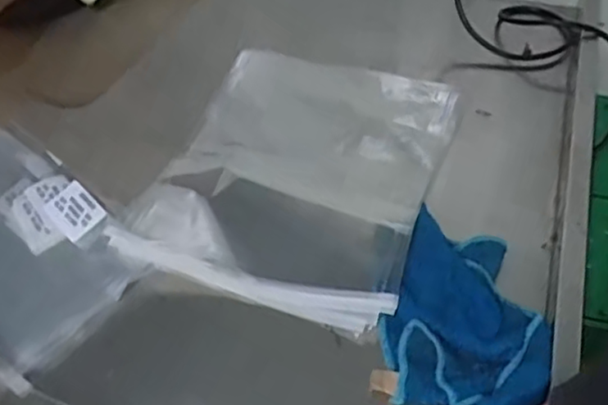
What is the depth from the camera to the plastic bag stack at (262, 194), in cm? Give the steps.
Opposite edges: (124, 211), (397, 303)
Actual size across the line of sight ≈ 29.6 cm
Apparent size = √((397 - 124)² + (303 - 211)²) = 288 px
Focal length ≈ 650 px
Distance = focal length · actual size / apparent size = 650 · 29.6 / 288 = 66.8 cm
